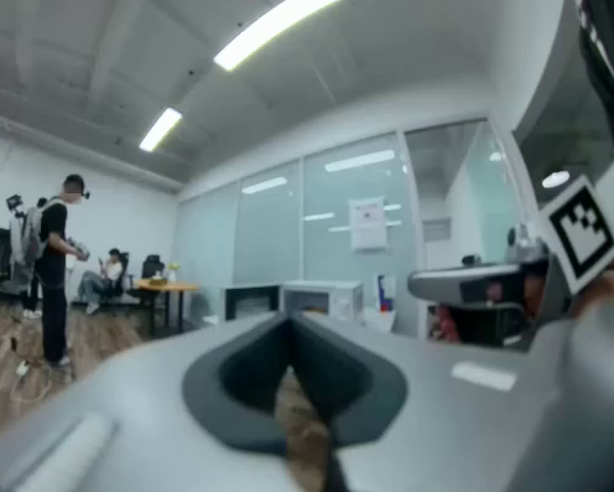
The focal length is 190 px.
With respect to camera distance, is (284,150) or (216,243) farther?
(216,243)

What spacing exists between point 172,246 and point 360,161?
3730mm

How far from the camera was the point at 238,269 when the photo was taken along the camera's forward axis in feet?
7.49

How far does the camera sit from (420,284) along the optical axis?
7.00 inches

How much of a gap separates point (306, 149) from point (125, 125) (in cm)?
357.4

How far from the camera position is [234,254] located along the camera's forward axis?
92.10 inches

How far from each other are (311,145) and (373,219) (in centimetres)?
112.5

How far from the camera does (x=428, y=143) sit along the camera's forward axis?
1.51 meters

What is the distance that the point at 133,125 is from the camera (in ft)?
7.19

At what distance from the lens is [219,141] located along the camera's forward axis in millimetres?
2886

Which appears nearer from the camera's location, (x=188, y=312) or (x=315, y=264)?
(x=315, y=264)

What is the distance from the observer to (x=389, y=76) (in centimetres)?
156.4

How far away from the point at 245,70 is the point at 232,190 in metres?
1.70

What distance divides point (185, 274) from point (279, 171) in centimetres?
244.4

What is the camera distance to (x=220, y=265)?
2.45 m

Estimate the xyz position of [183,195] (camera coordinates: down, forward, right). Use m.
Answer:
(-0.999, 3.255, -2.522)

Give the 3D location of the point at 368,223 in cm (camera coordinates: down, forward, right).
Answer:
(-18.8, 161.2, 54.0)

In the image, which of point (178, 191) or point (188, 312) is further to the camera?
point (178, 191)

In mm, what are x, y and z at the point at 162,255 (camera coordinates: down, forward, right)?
(276, 3166, -2889)

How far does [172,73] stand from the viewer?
153.1 cm

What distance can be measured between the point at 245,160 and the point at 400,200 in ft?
6.98
